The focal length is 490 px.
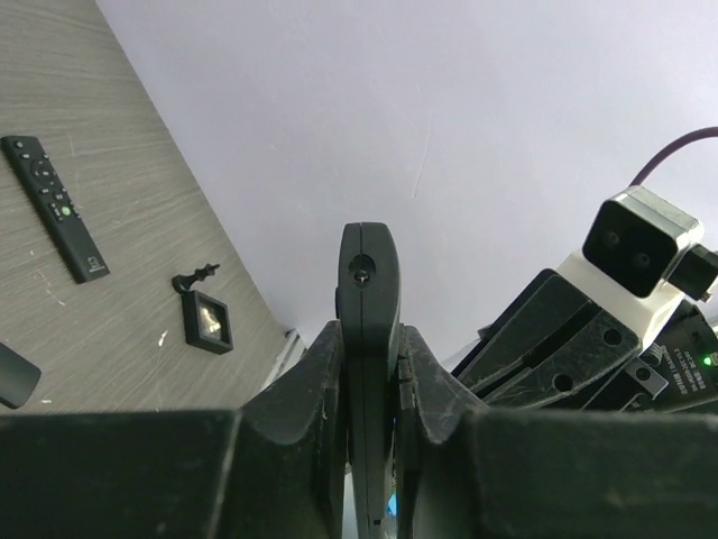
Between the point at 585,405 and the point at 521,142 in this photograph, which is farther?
the point at 521,142

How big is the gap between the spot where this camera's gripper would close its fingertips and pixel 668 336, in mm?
217

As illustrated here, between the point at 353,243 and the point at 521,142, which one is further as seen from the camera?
the point at 521,142

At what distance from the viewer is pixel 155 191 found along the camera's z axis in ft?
2.223

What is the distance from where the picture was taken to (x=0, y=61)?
50.8 cm

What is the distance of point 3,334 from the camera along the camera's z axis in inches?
15.37

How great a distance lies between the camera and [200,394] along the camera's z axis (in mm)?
583

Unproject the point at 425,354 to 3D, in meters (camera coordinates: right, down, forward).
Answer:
(0.015, 0.020, 0.111)

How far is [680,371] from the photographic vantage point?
0.876 ft

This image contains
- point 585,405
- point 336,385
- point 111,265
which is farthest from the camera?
point 111,265

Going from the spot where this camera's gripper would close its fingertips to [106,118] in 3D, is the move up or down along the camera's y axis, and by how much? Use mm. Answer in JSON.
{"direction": "up", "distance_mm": 215}

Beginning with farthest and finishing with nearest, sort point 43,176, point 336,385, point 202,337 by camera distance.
point 202,337, point 43,176, point 336,385

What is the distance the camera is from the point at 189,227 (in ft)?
2.368

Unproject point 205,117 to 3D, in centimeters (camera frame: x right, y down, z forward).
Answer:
(-24.7, -24.5, 78.9)

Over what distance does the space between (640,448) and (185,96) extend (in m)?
0.856

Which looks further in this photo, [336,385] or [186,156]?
[186,156]

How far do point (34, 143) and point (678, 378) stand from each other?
57.9cm

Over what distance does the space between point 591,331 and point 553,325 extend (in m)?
0.017

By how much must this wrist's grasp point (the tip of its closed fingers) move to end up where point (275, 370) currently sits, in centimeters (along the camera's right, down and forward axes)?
(-13.5, 14.2, 62.9)

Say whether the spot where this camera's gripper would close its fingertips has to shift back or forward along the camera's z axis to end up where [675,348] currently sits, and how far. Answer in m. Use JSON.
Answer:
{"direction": "forward", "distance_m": 0.120}

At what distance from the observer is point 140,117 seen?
72.2cm

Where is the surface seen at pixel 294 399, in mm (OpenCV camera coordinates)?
(-11, 23, 86)

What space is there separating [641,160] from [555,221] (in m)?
0.162

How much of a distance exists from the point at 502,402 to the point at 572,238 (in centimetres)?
68.2

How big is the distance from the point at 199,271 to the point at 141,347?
0.427 feet

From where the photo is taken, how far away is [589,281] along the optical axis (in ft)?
0.793

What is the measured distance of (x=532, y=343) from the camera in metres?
0.226
